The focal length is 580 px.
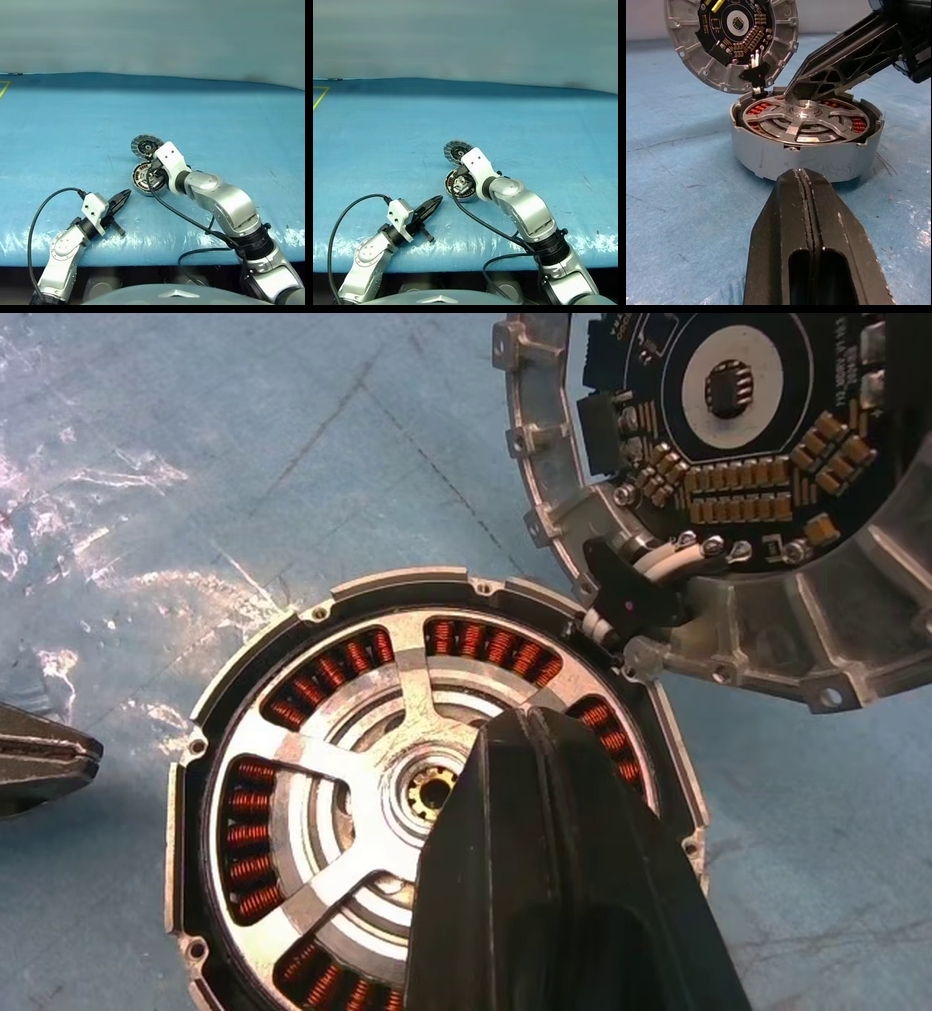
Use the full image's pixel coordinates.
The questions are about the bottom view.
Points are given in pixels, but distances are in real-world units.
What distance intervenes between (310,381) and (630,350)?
0.434 ft

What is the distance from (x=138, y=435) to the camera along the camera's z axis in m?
0.180

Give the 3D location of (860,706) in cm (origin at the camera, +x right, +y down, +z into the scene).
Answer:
(5.4, 0.6, 7.7)

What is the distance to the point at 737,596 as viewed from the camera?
9.0 centimetres

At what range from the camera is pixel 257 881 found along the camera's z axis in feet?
0.339

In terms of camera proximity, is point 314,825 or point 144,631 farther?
point 144,631

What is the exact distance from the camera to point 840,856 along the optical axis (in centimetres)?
13.3

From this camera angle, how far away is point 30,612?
0.158 metres

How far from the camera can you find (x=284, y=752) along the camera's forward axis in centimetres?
11.0

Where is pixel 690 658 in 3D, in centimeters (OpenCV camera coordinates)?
(4.1, -0.1, 10.2)

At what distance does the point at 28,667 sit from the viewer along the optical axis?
0.499 feet

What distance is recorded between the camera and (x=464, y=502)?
0.171m

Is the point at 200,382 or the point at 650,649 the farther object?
the point at 200,382

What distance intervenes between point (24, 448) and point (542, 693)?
178 millimetres

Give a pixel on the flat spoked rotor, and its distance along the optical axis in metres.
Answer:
(342, 813), 0.109 metres

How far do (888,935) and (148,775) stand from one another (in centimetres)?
17.5

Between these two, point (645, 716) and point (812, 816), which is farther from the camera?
point (812, 816)

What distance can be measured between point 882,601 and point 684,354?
45 mm
